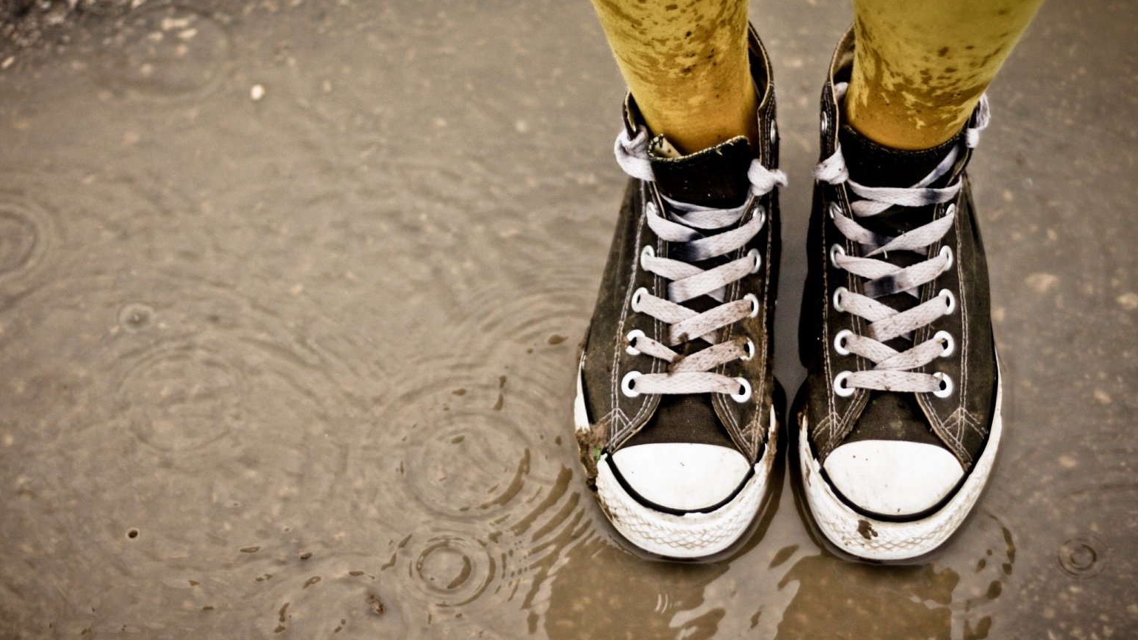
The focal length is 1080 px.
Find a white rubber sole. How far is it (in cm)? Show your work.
Pixel: (894, 532)
Endpoints: (816, 523), (986, 484)
Apparent size = sqrt((986 - 816)^2 + (523 - 484)^2) = 174 px
True size: about 7.9 cm
Distance from the camera = focal length * true size / apparent size = 1080 * 7.9 / 174 = 49.0 cm
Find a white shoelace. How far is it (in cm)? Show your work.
Pixel: (894, 277)
Endpoints: (842, 84), (888, 391)
Apparent size = sqrt((888 - 842)^2 + (391 - 84)^2) = 310 px
True size: about 14.1 cm
Distance from the camera = focal length * true size / apparent size = 1080 * 14.1 / 310 = 49.1 cm
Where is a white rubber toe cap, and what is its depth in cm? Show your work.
Pixel: (892, 475)
Endpoints: (825, 472), (962, 478)
Apparent size = sqrt((962 - 825)^2 + (478 - 472)^2) = 137 px
True size: about 6.0 cm
Distance from the camera = focal length * true size / apparent size = 1080 * 6.0 / 137 = 47.3 cm
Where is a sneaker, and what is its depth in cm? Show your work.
Pixel: (685, 338)
Endpoints: (663, 555), (753, 31)
Apparent size = sqrt((753 - 663)^2 + (555 - 31)^2) = 532 px
True size: about 24.4 cm
Distance from the camera = focal length * true size / apparent size = 1080 * 24.4 / 532 = 49.5 cm
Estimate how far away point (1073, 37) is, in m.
0.661
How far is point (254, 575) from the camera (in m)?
0.526
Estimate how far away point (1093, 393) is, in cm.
54.7
